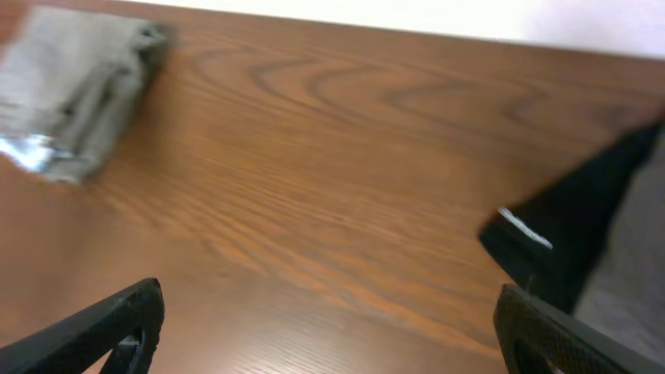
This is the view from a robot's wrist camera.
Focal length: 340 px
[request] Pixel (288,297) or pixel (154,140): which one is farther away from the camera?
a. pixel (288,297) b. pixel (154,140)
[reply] b
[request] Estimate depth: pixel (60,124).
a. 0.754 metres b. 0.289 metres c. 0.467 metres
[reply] c
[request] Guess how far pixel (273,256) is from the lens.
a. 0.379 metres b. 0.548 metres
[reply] a
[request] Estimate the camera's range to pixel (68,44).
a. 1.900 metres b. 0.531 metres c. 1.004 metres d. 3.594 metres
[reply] b
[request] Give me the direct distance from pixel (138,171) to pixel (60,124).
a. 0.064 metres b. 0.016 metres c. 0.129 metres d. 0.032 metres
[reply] c
